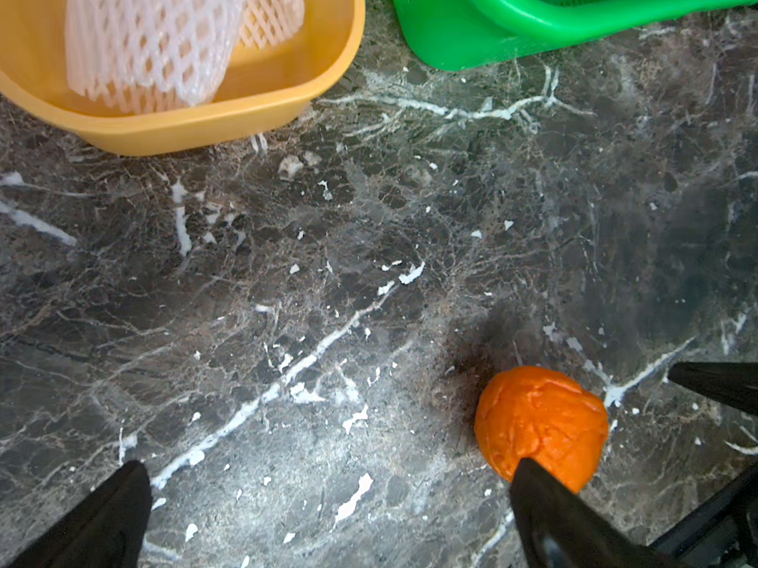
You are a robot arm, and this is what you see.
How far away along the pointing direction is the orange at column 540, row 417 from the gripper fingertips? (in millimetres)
82 millimetres

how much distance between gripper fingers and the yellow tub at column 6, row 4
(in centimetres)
22.7 centimetres

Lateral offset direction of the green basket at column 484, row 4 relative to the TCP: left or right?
right

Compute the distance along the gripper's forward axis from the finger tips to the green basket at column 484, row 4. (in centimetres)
13.1 centimetres

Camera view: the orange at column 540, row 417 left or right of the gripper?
right

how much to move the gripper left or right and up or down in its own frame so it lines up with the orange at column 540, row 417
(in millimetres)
right by 115 millimetres, down by 69 millimetres

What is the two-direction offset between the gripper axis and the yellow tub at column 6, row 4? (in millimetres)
left by 143 millimetres, up by 112 millimetres

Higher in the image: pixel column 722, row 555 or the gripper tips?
the gripper tips

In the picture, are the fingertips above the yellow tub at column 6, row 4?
no

